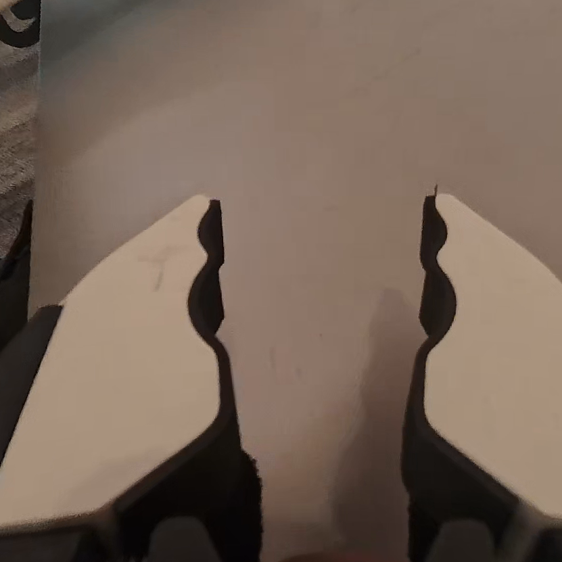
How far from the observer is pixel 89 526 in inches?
2.56

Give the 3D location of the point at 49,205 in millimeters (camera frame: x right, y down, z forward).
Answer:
(-119, -42, 295)

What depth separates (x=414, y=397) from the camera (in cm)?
7.6

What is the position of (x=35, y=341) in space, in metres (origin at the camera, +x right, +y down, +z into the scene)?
(-0.037, 0.009, 0.088)

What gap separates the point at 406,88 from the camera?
0.239 metres

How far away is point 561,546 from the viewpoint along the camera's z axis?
0.195 ft

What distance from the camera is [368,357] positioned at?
7.21 inches

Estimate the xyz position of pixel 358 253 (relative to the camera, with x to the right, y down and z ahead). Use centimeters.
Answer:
(3.1, -1.2, 20.5)

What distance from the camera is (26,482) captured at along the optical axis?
6.9 cm

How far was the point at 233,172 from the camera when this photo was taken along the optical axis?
25.4 centimetres

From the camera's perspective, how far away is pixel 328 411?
179mm

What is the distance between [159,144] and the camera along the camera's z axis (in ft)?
0.942
